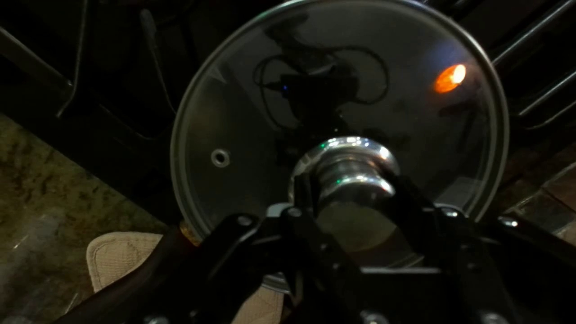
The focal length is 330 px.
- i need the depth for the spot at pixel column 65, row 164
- Maybe 29.9 cm.
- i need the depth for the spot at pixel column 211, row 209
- Maybe 20.4 cm.
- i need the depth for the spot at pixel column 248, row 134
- Maybe 19.0 cm.
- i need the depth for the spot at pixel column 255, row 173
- Maybe 20.0 cm.
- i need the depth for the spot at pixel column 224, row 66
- Maybe 17.1 cm.
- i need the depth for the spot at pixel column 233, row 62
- Maybe 17.1 cm.
